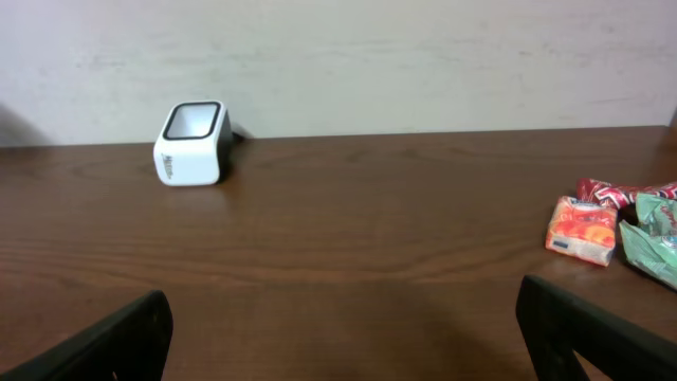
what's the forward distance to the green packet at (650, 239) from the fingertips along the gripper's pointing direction The green packet at (650, 239) is 17.9 centimetres ahead.
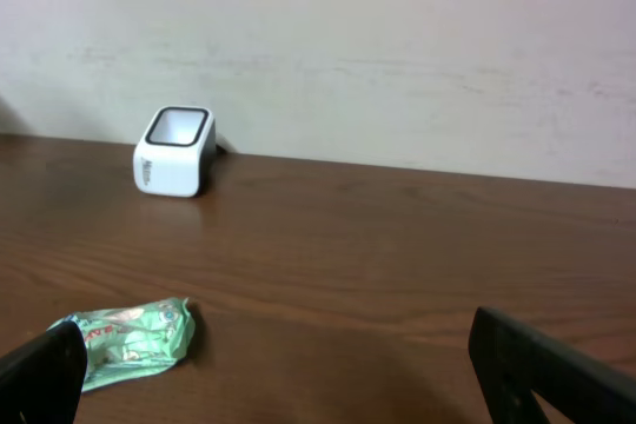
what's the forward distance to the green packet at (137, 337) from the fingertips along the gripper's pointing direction The green packet at (137, 337) is 12.5 centimetres ahead.
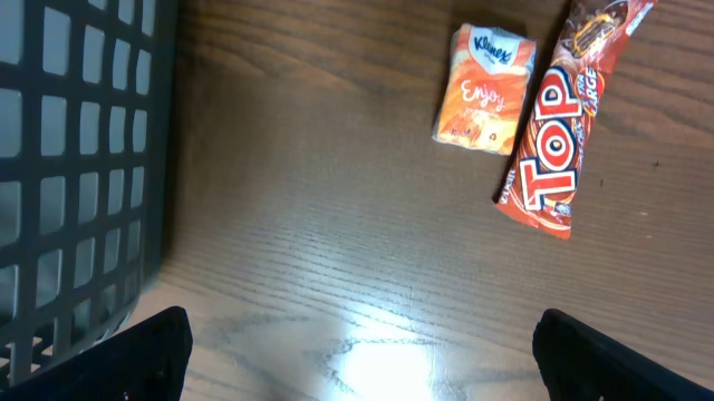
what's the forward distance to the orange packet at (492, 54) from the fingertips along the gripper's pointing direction The orange packet at (492, 54) is 17.0 centimetres ahead.
